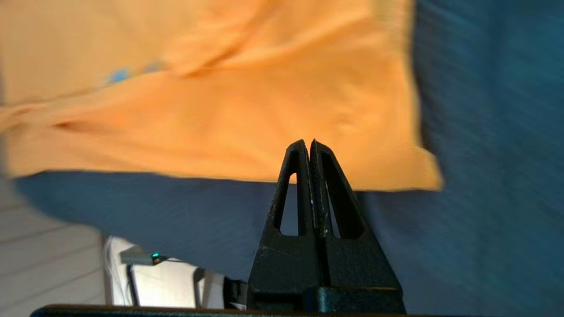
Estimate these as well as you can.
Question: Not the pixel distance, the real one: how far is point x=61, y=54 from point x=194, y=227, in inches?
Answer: 12.0

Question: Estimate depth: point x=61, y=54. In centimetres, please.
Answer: 38.1

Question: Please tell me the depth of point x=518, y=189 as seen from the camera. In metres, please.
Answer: 0.160

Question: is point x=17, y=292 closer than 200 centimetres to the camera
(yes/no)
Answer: Yes.

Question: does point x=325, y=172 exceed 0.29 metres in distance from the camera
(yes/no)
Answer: No.

